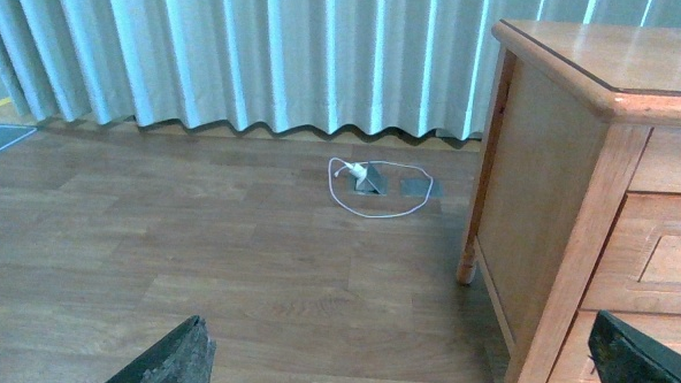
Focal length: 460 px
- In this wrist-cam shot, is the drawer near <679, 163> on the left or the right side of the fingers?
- Right
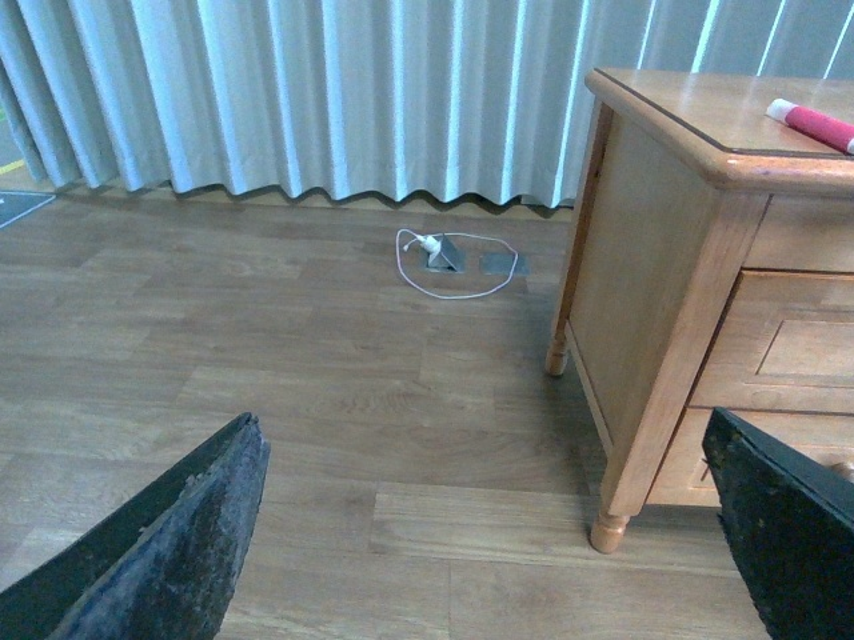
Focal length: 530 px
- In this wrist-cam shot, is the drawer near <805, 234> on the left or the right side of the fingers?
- Right
